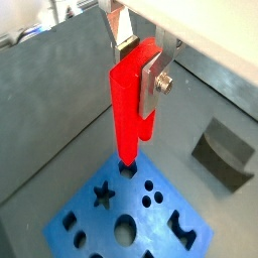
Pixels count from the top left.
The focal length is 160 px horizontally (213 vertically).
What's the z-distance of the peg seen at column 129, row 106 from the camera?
0.132 m
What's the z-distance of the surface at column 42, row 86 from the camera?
0.378 m
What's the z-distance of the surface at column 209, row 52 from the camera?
0.069 m
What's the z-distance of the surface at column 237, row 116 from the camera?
0.503 m
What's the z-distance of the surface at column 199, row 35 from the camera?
0.067 m
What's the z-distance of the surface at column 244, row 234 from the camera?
0.343 m
